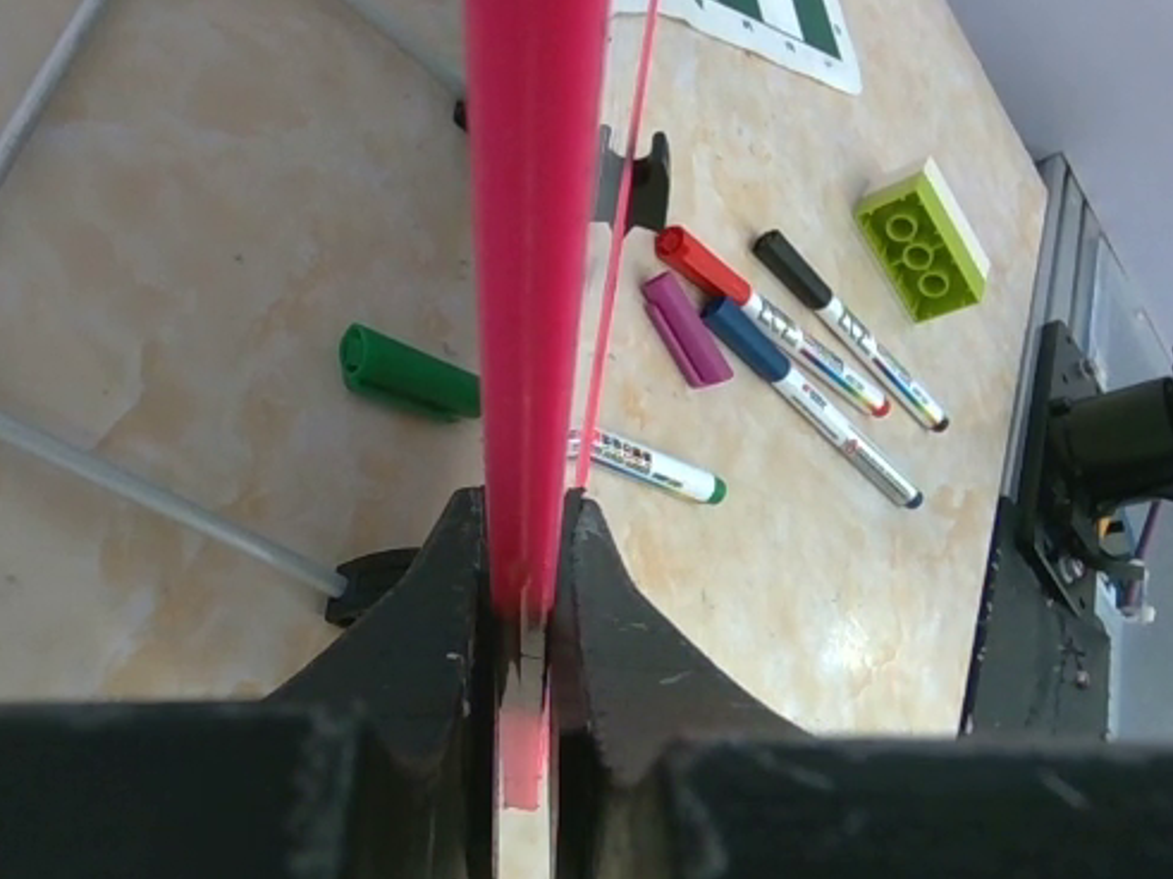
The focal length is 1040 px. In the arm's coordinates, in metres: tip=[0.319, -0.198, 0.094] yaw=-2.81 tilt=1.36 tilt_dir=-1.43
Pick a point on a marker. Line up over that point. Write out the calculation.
Marker: at (775, 249)
Where the gripper would land: (238, 619)
Error right in the image ≈ 0.201 m
Error up in the image ≈ 0.169 m
Image right, in the arm's axes = (cos(yaw), sin(yaw)) = (cos(-2.81), sin(-2.81)) = (-0.946, -0.326)
Image up, in the arm's axes = (-sin(yaw), cos(yaw)) = (0.326, -0.946)
Move = error right × image right + error up × image up = 0.201 × (-0.946, -0.326) + 0.169 × (0.326, -0.946) = (-0.135, -0.225) m
Goal = tip + move = (0.319, -0.198) + (-0.135, -0.225) = (0.184, -0.423) m
Distance to move = √((-0.135)² + (-0.225)²) = 0.262 m
Lined up already (within 0.02 m)? 0.262 ≥ 0.02, so no
